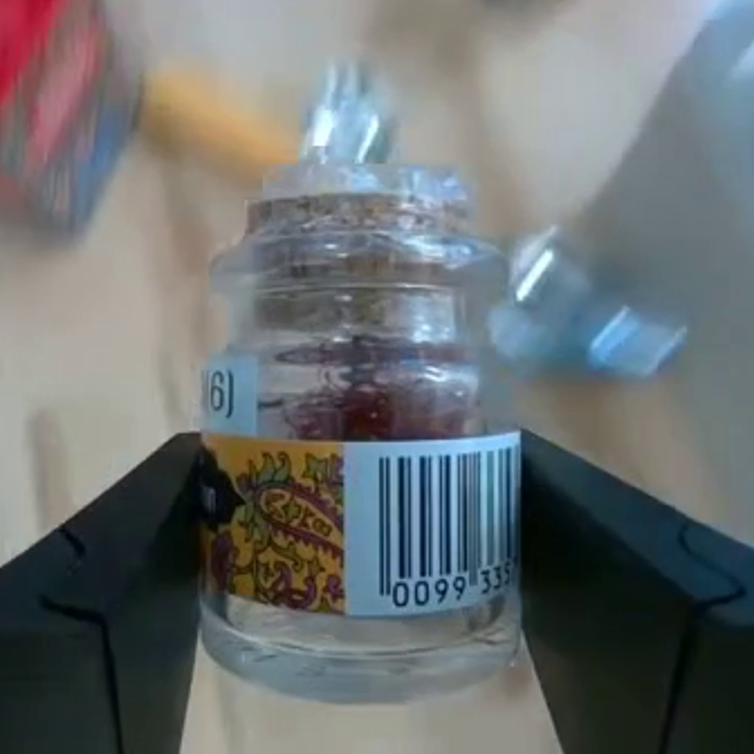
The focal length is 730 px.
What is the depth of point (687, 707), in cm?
6.0
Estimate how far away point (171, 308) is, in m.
0.238
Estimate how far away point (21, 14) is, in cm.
17.5
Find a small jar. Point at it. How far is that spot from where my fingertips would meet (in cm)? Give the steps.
Where the fingertips would meet: at (367, 472), depth ≈ 10.9 cm
Small jar: at (360, 465), depth ≈ 7.9 cm
Ahead = object depth − fingertip depth = 7.9 − 10.9 = -3.0 cm
Right of the fingertips ≈ -0.4 cm
Down from the fingertips ≈ -0.6 cm
Straight-line distance = √(ahead² + right² + down²) = √((-3.0)² + (-0.4)² + (-0.6)²) = 3.1 cm
